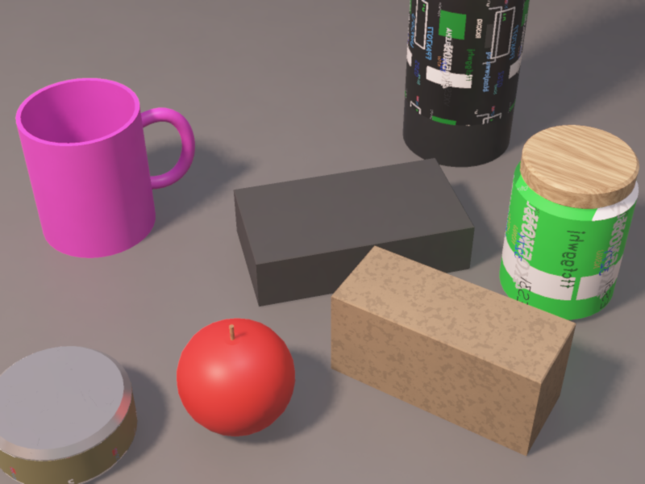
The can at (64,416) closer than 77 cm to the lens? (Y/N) Y
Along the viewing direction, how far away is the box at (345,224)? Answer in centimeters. 68.7 cm
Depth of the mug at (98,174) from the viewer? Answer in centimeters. 67.9 cm
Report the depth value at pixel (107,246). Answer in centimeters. 71.9 cm
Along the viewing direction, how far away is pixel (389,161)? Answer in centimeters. 80.9 cm
